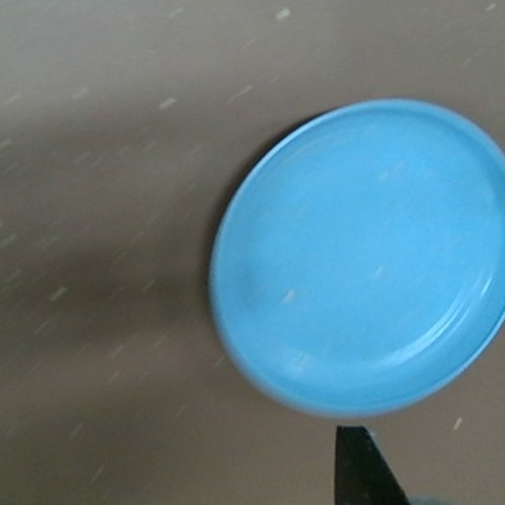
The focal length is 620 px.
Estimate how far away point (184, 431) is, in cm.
40.1
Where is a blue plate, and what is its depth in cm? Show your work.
Location: (371, 255)
Edges: (248, 378), (489, 138)
Size in pixels = sqrt((489 - 248)^2 + (378 - 138)^2) = 340 px
Physical size ≈ 20.2 cm
Depth = focal length * physical size / size in pixels = 620 * 20.2 / 340 = 36.8 cm
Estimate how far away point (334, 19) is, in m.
0.350
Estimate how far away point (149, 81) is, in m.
0.342
